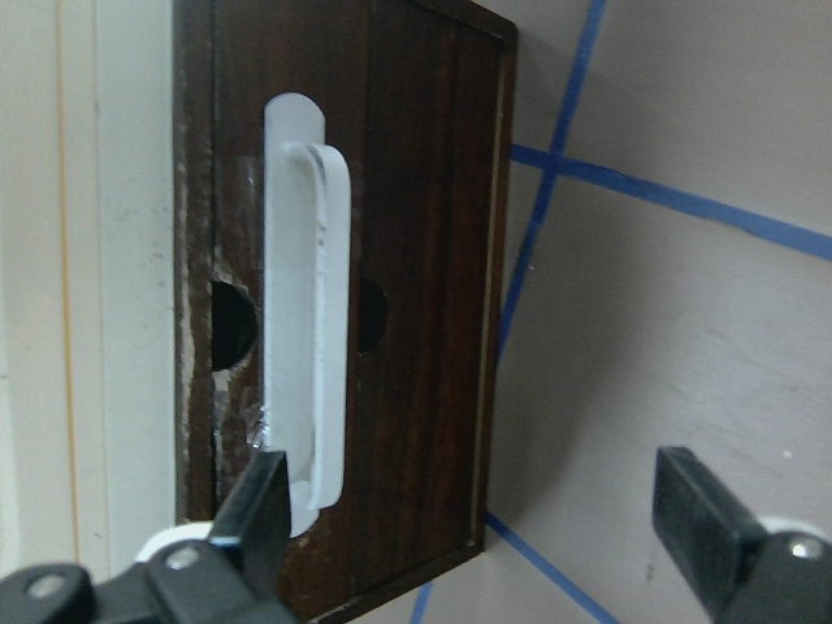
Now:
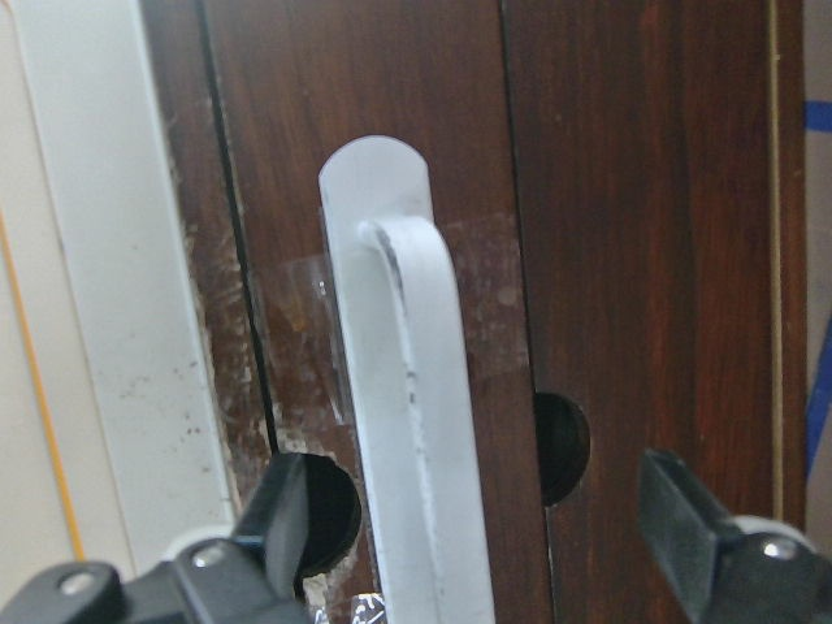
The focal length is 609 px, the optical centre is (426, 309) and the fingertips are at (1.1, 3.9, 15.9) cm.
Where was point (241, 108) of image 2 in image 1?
[227, 54]
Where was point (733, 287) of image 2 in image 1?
[469, 240]
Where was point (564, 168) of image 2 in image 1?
[392, 145]
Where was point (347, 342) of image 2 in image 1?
[268, 216]
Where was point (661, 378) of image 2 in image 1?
[428, 286]
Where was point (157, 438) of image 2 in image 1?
[135, 255]
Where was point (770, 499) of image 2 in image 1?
[477, 376]
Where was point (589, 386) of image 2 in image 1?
[391, 281]
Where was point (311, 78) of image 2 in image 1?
[267, 49]
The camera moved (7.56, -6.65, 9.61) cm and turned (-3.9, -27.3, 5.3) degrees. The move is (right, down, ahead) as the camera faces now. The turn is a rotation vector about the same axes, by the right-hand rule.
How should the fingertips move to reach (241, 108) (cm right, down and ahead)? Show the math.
Match in image 1: (227, 54)
Lens distortion: small
Corrected for the turn = (227, 54) rotated by (3.9, 27.3, -5.3) degrees = (499, 23)
Shift in x = 499 − 241 = 258 px
Pixels from centre = 499 − 426 = 73 px
Depth = (focal length × move right − pixels from centre × move ahead) ÷ shift = (609 × 7.56 − 73 × 9.61) ÷ 258 = (4604.04 − 701.53) ÷ 258 = 3902.51 ÷ 258 = 15.1 cm
Right of the camera = (x − centre x) × depth ÷ focal length = (241 − 426) × 15.1 ÷ 609 = -4.6 cm
Down from the camera = (y − centre y) × depth ÷ focal length = (108 − 309) × 15.1 ÷ 609 = -5.0 cm
From the fingertips = (right, down, depth) − fingertips = (-4.6, -5.0, 15.1) − (1.1, 3.9, 15.9) = (-5.7, -8.9, -0.8) cm
If I closed now, would that point be between the fingertips? no
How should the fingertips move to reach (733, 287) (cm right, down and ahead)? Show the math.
Match in image 1: (469, 240)
Lens distortion: small
Corrected for the turn = (469, 240) rotated by (3.9, 27.3, -5.3) degrees = (788, 162)
Shift in y = 162 − 287 = -125 px
Pixels from centre = 162 − 309 = -147 px
Depth = (focal length × move down − pixels from centre × move ahead) ÷ shift = (609 × (-6.65) − (-147) × 9.61) ÷ (-125) = (-4049.85 − (-1412.67)) ÷ (-125) = -2637.18 ÷ (-125) = 21.1 cm
Right of the camera = (x − centre x) × depth ÷ focal length = (733 − 426) × 21.1 ÷ 609 = 10.6 cm
Down from the camera = (y − centre y) × depth ÷ focal length = (287 − 309) × 21.1 ÷ 609 = -0.8 cm
From the fingertips = (right, down, depth) − fingertips = (10.6, -0.8, 21.1) − (1.1, 3.9, 15.9) = (9.5, -4.7, 5.2) cm
If I closed now, would that point be between the fingertips? no
